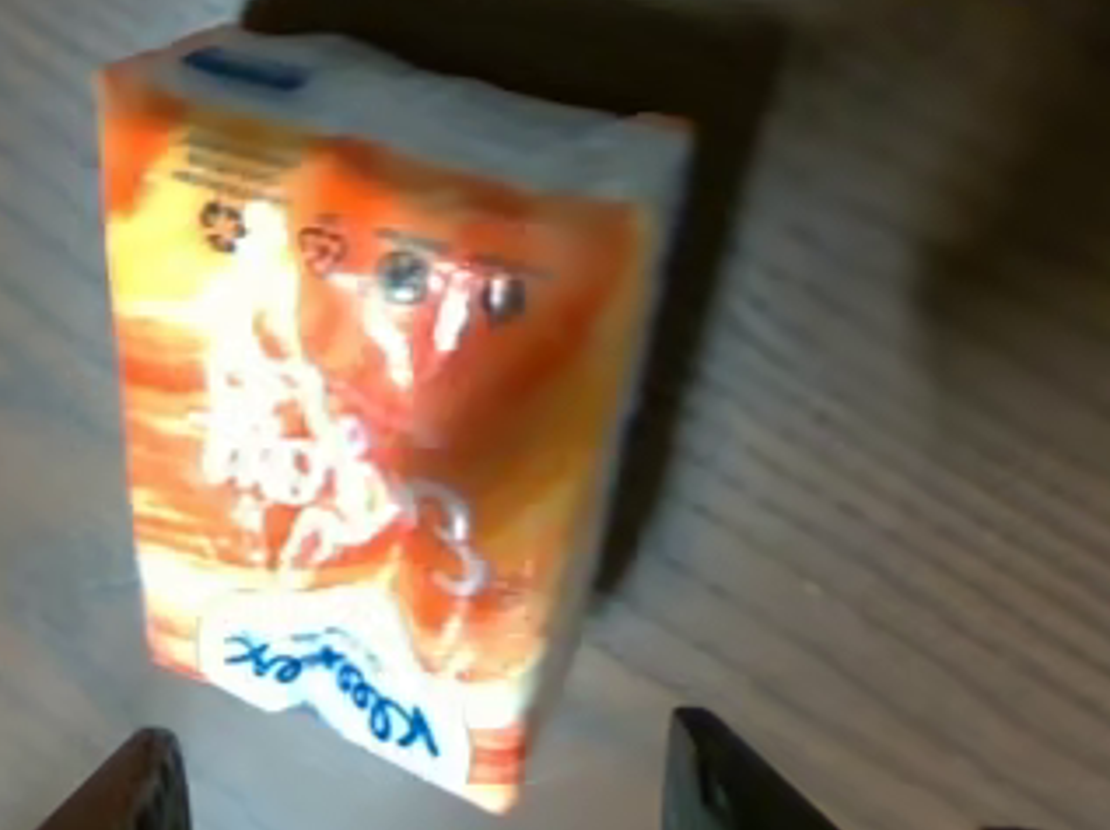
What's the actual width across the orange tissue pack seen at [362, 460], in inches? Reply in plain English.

Something like 1.8 inches.

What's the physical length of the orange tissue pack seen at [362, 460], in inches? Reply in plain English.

That's around 2.7 inches.

